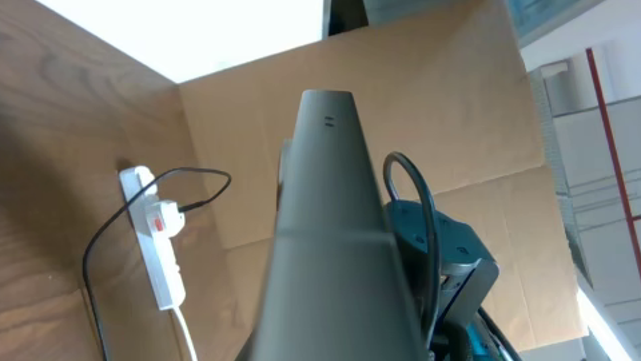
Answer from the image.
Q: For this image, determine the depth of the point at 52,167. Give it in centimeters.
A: 43.7 centimeters or so.
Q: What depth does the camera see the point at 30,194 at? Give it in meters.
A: Approximately 0.390 meters.
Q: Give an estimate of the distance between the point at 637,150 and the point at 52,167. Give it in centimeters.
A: Just about 365.6 centimeters.
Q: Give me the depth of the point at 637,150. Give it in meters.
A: Somewhere near 3.115 meters.
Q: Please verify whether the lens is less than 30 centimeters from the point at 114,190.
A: No
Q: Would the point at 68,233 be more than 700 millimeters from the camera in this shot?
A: No
